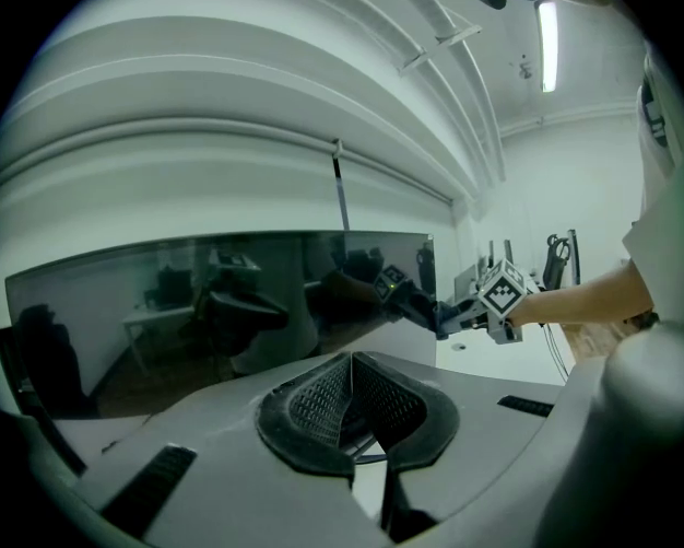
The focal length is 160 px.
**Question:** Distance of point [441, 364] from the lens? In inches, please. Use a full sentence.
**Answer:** Point [441, 364] has a depth from the camera of 21 in.

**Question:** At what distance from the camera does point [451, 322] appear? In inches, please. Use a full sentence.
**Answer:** The camera is separated from point [451, 322] by 12 in.

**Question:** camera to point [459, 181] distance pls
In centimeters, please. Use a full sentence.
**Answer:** Seen from the camera, point [459, 181] lies at a depth of 148 cm.

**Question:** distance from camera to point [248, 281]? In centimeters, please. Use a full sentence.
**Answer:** From the lens, point [248, 281] is about 14 cm away.

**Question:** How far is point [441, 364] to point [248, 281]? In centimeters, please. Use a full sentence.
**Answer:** The 3D distance between point [441, 364] and point [248, 281] comes to 70 cm.

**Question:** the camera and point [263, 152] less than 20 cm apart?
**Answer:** no

